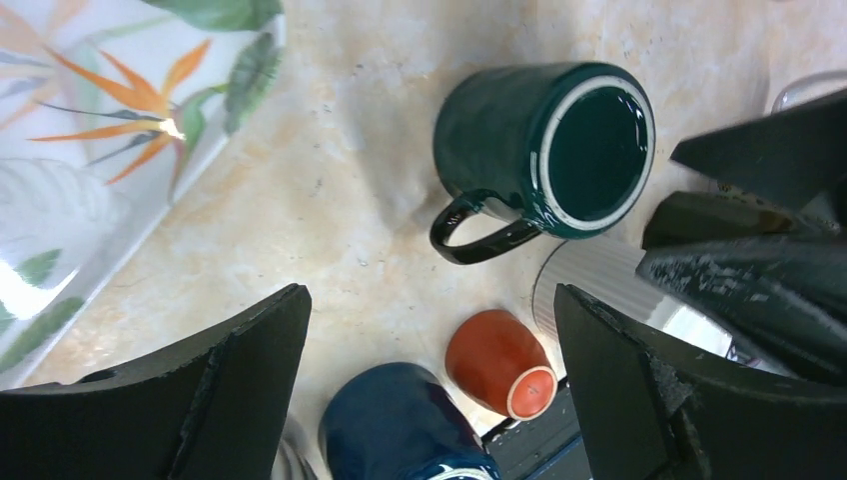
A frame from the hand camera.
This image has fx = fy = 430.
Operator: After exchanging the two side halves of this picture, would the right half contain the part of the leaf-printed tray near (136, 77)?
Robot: Yes.
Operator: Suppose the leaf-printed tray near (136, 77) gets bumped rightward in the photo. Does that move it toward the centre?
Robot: Yes.
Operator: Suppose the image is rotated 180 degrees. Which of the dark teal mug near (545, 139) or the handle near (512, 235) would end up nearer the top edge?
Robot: The handle.
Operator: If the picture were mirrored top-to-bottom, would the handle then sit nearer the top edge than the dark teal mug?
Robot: Yes.
